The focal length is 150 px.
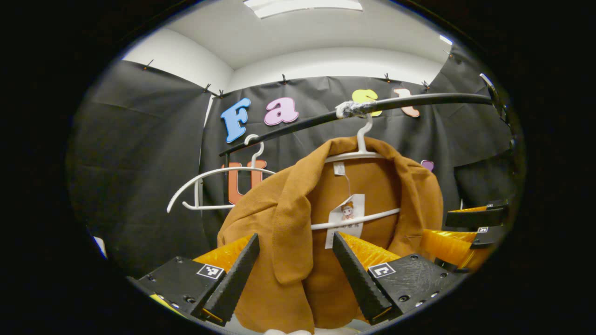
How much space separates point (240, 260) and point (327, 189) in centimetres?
13.5

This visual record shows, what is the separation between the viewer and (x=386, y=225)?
6.63 inches

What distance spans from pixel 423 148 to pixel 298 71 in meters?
1.431

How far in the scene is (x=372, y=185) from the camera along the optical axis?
0.186 meters

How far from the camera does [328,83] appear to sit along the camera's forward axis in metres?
0.780

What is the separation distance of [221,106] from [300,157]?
733 mm

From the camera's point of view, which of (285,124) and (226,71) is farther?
(226,71)

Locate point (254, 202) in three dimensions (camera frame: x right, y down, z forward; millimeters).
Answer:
(-49, 38, 153)

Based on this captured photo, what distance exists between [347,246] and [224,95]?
4.053 ft

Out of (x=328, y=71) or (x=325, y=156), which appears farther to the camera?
(x=328, y=71)

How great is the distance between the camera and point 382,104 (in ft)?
0.520

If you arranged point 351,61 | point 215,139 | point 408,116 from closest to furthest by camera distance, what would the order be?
1. point 408,116
2. point 215,139
3. point 351,61

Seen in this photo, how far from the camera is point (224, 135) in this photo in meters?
0.832

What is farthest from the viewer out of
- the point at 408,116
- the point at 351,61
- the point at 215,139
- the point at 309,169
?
the point at 351,61

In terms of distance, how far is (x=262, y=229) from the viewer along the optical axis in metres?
0.137

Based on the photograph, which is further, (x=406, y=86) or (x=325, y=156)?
(x=406, y=86)

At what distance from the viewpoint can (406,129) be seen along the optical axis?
0.667m

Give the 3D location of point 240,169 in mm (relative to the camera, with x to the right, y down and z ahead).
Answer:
(-121, -3, 283)

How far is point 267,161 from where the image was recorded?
29.94 inches

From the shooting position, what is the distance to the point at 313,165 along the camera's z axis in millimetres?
153

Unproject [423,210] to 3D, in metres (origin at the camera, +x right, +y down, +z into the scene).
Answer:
(0.174, 0.064, 0.154)

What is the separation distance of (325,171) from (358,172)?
0.045 metres

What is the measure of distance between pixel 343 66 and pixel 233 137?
1.407 meters
